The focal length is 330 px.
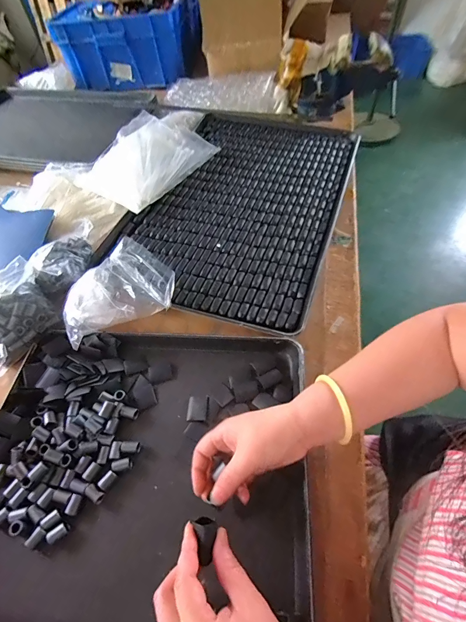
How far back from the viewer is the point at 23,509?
0.367 m

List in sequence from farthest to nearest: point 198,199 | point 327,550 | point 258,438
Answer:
point 198,199, point 327,550, point 258,438

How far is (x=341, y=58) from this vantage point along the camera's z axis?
0.827 metres

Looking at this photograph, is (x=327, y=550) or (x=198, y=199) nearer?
(x=327, y=550)

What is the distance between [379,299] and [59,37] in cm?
149.7

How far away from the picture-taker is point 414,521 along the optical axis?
0.344 m

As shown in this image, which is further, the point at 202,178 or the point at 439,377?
the point at 202,178

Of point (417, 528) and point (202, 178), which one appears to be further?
point (202, 178)

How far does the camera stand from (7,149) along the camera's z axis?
961 millimetres

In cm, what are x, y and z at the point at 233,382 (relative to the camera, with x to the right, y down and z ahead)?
(0.1, 9.7, 44.5)

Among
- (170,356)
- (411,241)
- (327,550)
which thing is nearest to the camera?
(327,550)

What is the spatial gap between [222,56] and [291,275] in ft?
2.876

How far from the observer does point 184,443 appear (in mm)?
404

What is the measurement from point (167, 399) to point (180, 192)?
0.445 metres

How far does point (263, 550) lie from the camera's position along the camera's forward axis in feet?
1.103

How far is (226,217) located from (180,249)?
116mm

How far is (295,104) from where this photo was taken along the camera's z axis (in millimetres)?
904

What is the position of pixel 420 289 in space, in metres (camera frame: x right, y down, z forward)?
(0.854, -0.100, 1.486)

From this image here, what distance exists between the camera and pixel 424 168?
6.296 ft

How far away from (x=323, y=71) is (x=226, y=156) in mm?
380

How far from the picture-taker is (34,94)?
3.576 ft

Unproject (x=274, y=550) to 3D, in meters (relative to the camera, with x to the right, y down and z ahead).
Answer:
(0.042, 0.247, 0.337)

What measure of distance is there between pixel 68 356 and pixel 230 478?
300mm
